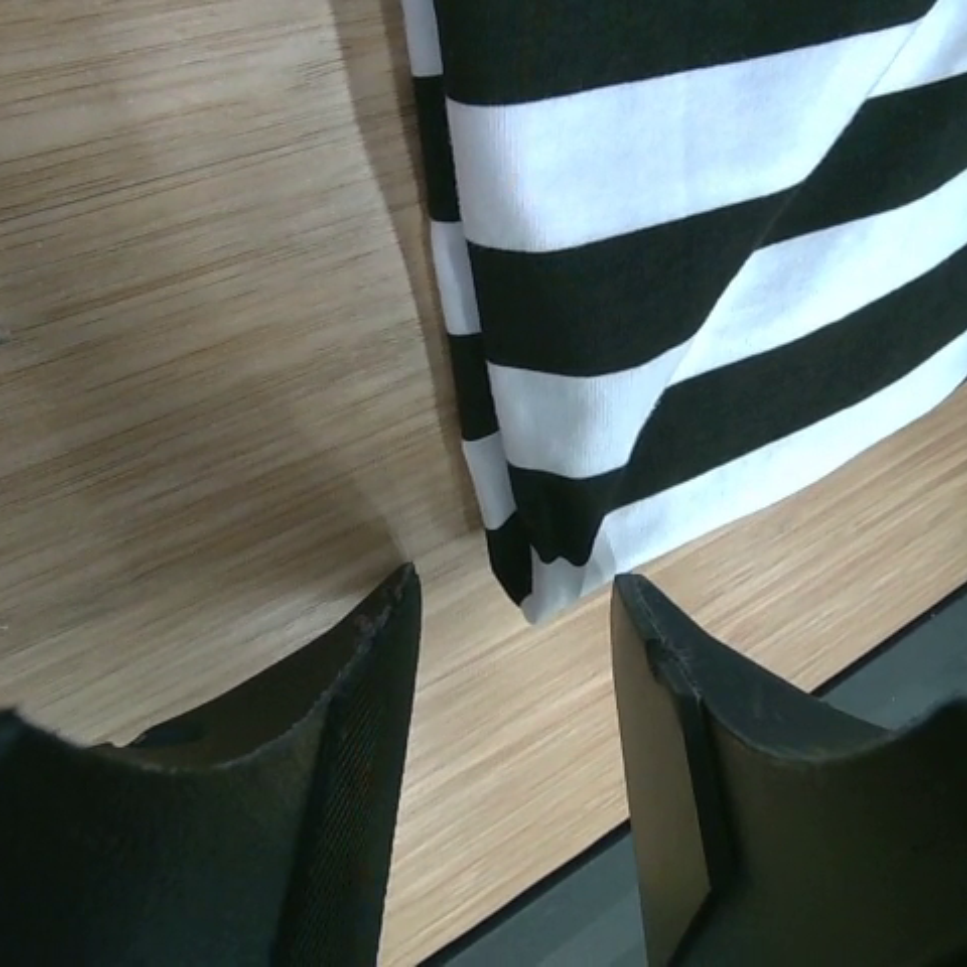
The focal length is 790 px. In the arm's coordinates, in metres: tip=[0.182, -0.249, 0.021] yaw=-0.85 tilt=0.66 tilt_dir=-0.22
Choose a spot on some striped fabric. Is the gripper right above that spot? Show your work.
Striped fabric: pixel (740, 230)
Spot straight below the gripper: (511, 576)
Offset right in the image ≈ 0.033 m
Offset up in the image ≈ 0.064 m
Image right, in the arm's axes = (cos(yaw), sin(yaw)) = (cos(-0.85), sin(-0.85)) = (0.660, -0.751)
Image up, in the arm's axes = (-sin(yaw), cos(yaw)) = (0.751, 0.660)
Move = offset right * image right + offset up * image up = 0.033 * (0.660, -0.751) + 0.064 * (0.751, 0.660) = (0.070, 0.017) m
Target = tip + move = (0.182, -0.249) + (0.070, 0.017) = (0.252, -0.232) m
Distance to move = sqrt(0.070^2 + 0.017^2) = 0.072 m
Lined up (within 0.02 m)? 0.072 >= 0.02, so no
